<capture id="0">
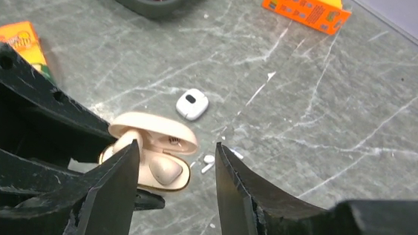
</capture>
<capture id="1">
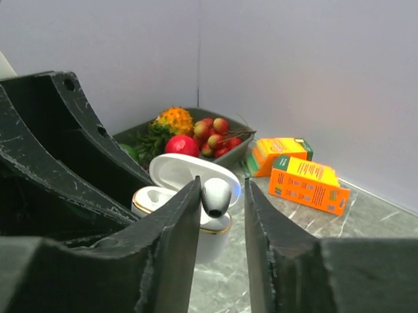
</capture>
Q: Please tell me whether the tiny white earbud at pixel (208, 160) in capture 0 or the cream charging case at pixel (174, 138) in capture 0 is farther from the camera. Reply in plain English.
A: The tiny white earbud lies farther out.
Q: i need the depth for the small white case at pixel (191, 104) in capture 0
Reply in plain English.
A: About 48.8 cm.
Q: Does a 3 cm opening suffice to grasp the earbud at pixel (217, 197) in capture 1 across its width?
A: Yes.
